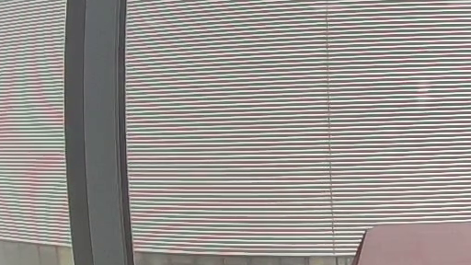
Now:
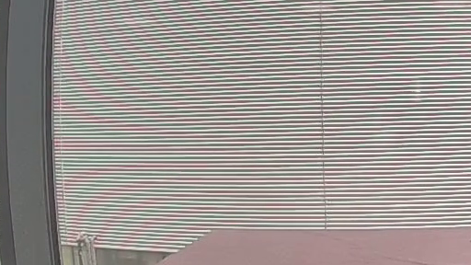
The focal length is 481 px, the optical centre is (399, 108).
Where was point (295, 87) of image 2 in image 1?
[392, 84]
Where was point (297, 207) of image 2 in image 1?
[394, 203]
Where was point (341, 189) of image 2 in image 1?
[439, 184]
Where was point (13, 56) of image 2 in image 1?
[90, 52]
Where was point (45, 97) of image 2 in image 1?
[119, 95]
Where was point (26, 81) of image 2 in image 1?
[102, 78]
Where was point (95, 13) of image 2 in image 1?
[173, 7]
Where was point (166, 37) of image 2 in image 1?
[253, 33]
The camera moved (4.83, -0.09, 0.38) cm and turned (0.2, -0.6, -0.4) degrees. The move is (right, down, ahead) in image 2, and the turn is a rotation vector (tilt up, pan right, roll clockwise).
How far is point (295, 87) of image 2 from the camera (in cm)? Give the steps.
In image 1: (392, 84)
Lens distortion: small
Without the rotation = (392, 84) rotated by (-0.2, 0.6, 0.4) degrees = (397, 86)
Shift in x = 397 - 295 = 102 px
Pixels from centre = 397 - 399 = -2 px
Depth = (focal length * move right - pixels from centre * move ahead) / shift = (481 * 4.83 - (-2) * 0.38) / 102 = (2323.23 - (-0.76)) / 102 = 2323.99 / 102 = 22.8 cm
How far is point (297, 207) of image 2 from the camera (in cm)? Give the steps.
In image 1: (394, 203)
Lens distortion: small
Without the rotation = (394, 203) rotated by (-0.2, 0.6, 0.4) degrees = (398, 205)
Shift in x = 398 - 297 = 101 px
Pixels from centre = 398 - 399 = -1 px
Depth = (focal length * move right - pixels from centre * move ahead) / shift = (481 * 4.83 - (-1) * 0.38) / 101 = (2323.23 - (-0.38)) / 101 = 2323.61 / 101 = 23.0 cm
